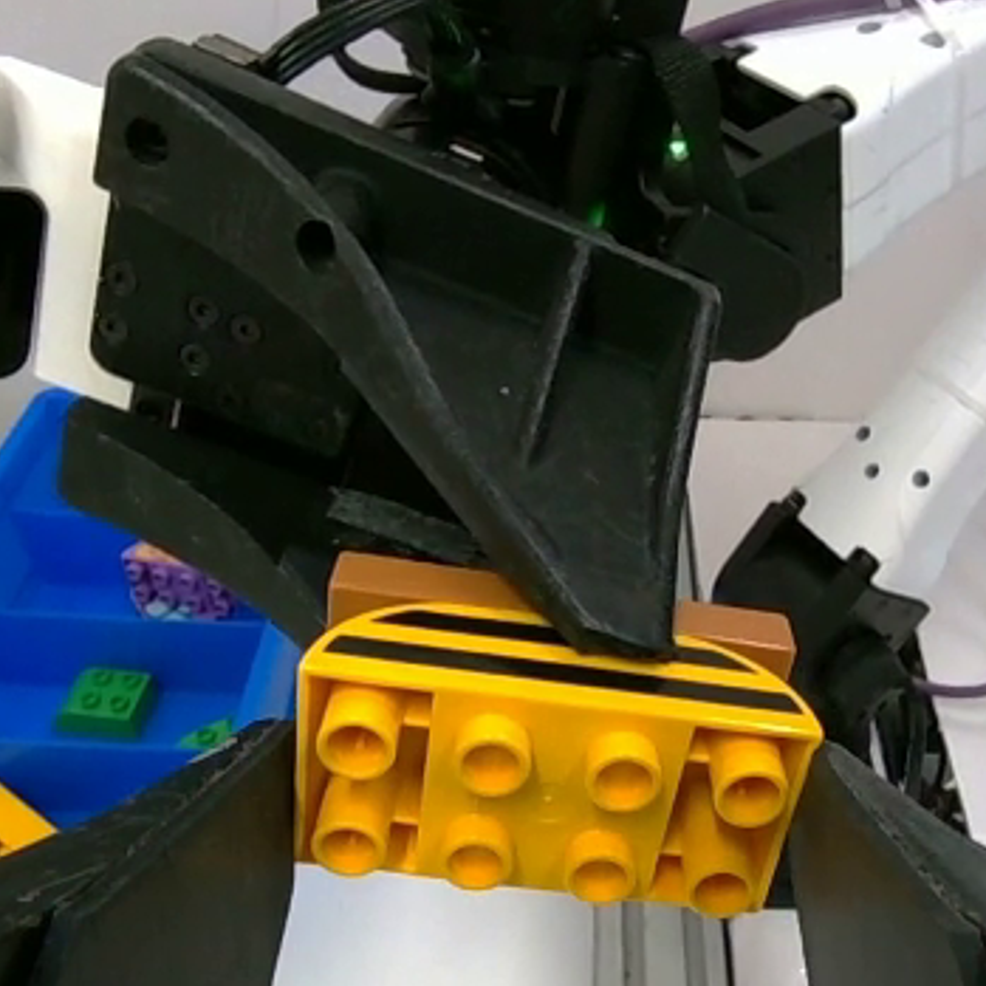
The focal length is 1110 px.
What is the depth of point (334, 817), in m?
0.13
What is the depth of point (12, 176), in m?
0.20
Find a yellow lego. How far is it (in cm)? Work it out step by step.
Position in the image: (546, 772)
Opposite edges: (539, 888), (567, 647)
Apparent size = √((567 - 539)² + (888 - 647)²) = 243 px
Real size ≈ 3.2 cm
Depth = focal length × real size / apparent size = 1110 × 3.2 / 243 = 14.6 cm
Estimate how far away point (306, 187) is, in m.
0.17
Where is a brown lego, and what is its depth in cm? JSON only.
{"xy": [747, 631], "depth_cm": 15.1}
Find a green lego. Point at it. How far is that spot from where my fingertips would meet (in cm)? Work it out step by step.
Where the fingertips would meet: at (542, 764), depth ≈ 14.9 cm
Green lego: at (108, 702), depth ≈ 57.8 cm
Forward = object depth - fingertip depth = 57.8 - 14.9 = 42.9 cm
Right of the fingertips ≈ -24.4 cm
Down from the fingertips ≈ 1.6 cm
Distance = √(forward² + right² + down²) = √(42.9² + (-24.4)² + 1.6²) = 49.4 cm
